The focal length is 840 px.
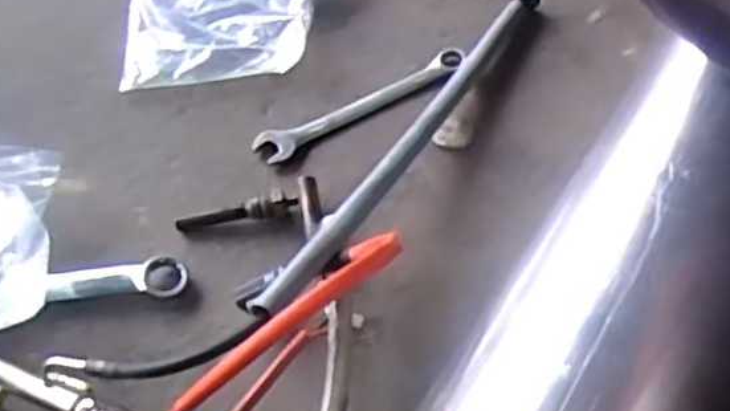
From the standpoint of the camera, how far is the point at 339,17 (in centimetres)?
71.9

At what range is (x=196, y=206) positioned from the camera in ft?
2.029

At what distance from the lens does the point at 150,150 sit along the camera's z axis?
2.147 ft

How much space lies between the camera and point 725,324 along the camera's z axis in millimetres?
374

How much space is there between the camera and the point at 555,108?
0.665 metres

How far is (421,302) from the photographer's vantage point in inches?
22.41

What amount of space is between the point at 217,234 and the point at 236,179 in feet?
0.177

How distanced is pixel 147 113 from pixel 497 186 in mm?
284

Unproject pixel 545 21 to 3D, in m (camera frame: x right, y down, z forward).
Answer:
(0.153, -0.157, 0.718)

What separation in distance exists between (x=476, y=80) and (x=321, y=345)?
256mm

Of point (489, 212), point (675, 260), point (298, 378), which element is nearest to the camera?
point (675, 260)

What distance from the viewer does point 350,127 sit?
0.656 m

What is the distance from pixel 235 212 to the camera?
60.3 cm

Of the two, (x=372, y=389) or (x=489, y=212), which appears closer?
(x=372, y=389)

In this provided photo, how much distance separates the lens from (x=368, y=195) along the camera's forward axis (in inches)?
22.21

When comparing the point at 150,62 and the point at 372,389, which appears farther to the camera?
the point at 150,62

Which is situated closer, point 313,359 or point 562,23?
point 313,359

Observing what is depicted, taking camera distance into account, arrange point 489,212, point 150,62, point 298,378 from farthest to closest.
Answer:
point 150,62 > point 489,212 > point 298,378

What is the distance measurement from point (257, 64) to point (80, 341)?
0.863 feet

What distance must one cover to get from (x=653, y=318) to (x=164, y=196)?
386 millimetres

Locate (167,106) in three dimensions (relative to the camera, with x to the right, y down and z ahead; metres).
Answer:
(-0.160, -0.080, 0.675)

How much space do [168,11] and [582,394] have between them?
1.744ft

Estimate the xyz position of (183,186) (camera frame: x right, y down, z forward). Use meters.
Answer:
(-0.138, -0.015, 0.635)
